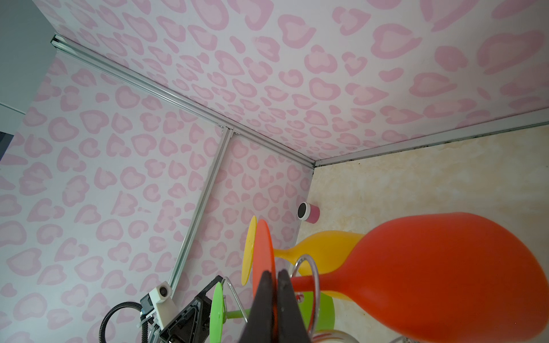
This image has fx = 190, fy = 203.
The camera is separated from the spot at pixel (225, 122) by 743 millimetres.
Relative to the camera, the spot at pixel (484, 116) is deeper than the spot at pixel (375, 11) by 89 millimetres.
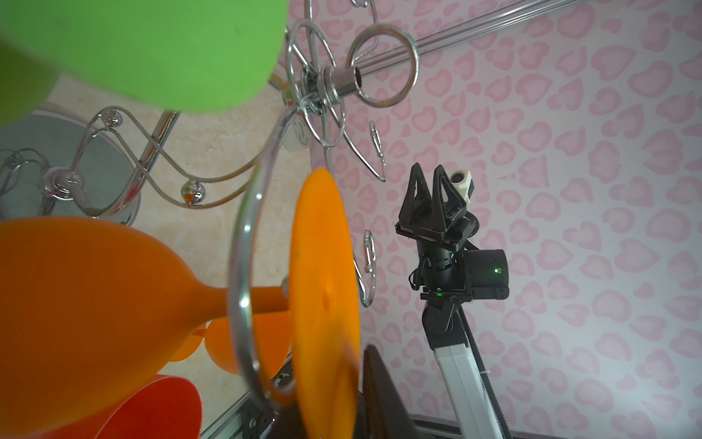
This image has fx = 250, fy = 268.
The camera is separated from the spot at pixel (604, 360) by 584 millimetres.
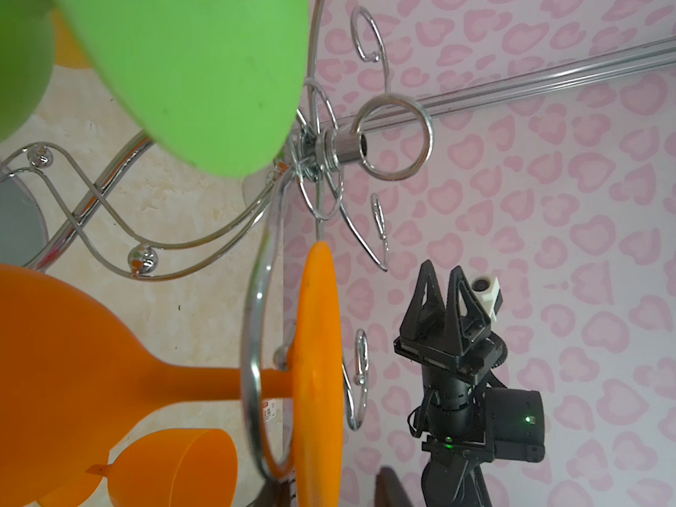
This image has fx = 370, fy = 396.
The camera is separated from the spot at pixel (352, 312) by 821 millimetres.
